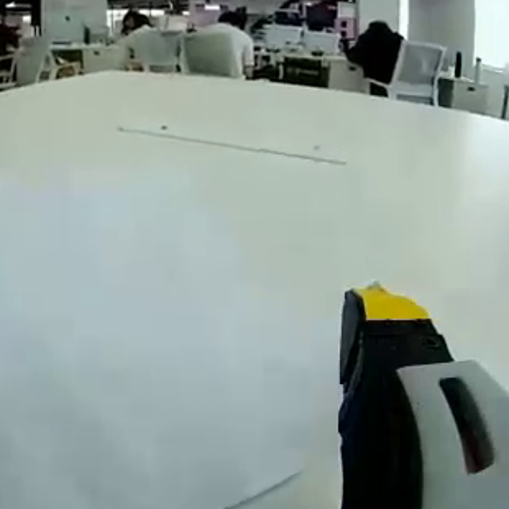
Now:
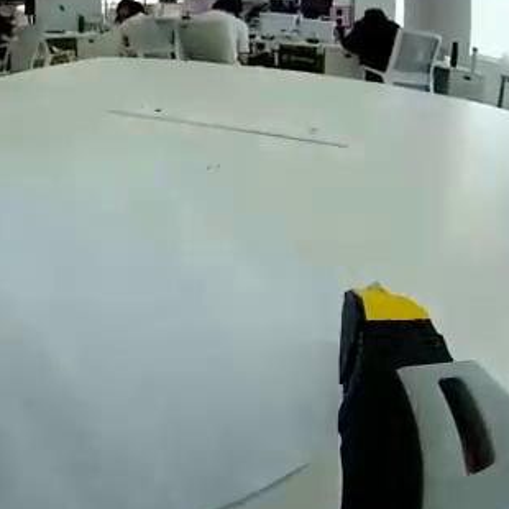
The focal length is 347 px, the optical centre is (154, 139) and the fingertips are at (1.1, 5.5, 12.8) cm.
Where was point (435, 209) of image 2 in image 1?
[434, 225]
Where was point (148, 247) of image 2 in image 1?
[151, 262]
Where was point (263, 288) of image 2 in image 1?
[263, 300]
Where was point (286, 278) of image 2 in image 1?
[286, 291]
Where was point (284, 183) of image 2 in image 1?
[286, 201]
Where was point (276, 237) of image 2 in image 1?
[277, 253]
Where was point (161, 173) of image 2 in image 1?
[165, 191]
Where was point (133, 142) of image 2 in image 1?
[138, 156]
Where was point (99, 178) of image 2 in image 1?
[104, 195]
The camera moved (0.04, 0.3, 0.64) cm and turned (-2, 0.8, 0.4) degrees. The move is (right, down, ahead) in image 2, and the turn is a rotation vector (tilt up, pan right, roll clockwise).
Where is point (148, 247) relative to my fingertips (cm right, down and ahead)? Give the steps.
Same point in image 1: (151, 262)
Lens distortion: small
Corrected for the turn = (151, 262) rotated by (2, -0.8, -0.4) degrees = (147, 249)
Shift in y = 249 - 247 = 2 px, too small to triangulate
Depth by eye: about 18.3 cm
Right of the camera: about -0.3 cm
Down from the camera: about 5.9 cm
Offset = (right, down, depth) - fingertips = (-0.3, 5.9, 18.3) - (1.1, 5.5, 12.8) = (-1.4, 0.4, 5.5) cm
Between the fingers? no
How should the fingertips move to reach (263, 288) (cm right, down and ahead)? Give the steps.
Same point in image 1: (263, 300)
Lens distortion: too large to triangulate
Depth by eye: about 14.9 cm
Right of the camera: about 5.2 cm
Down from the camera: about 7.1 cm
Offset = (right, down, depth) - fingertips = (5.2, 7.1, 14.9) - (1.1, 5.5, 12.8) = (4.1, 1.6, 2.1) cm
Between the fingers? no
